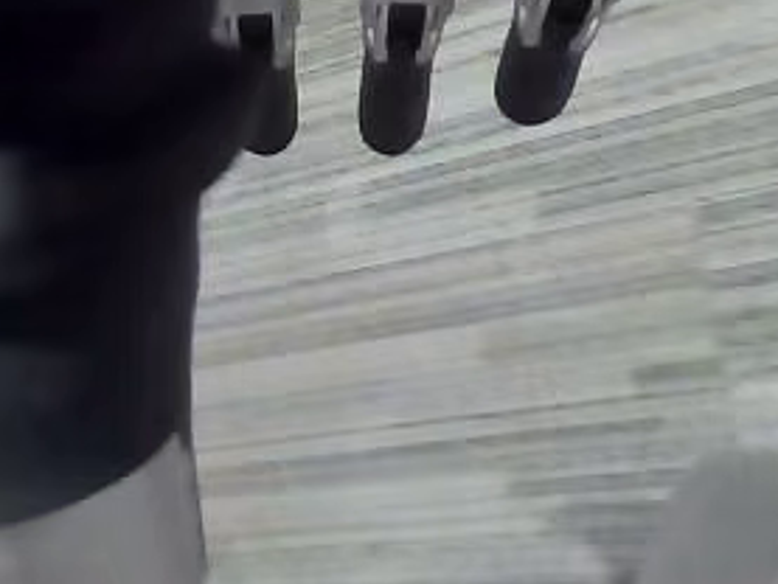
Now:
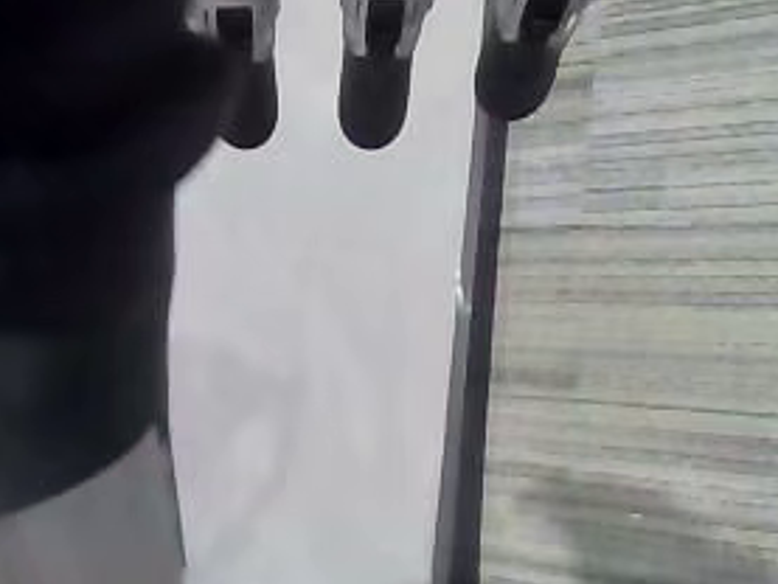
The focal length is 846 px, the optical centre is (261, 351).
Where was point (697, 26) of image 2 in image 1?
hidden
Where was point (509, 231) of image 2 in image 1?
hidden
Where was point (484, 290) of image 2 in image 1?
hidden
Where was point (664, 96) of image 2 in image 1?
hidden
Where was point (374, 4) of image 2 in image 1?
on the gripper
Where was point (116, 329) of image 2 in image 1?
on the gripper
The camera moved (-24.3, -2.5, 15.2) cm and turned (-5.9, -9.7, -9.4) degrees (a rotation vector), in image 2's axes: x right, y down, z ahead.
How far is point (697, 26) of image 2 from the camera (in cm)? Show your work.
Match in image 1: hidden, so can't triangulate
Depth by eye ≈ 67.5 cm
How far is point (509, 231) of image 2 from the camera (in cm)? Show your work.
Match in image 1: hidden, so can't triangulate
Depth by eye ≈ 73.0 cm
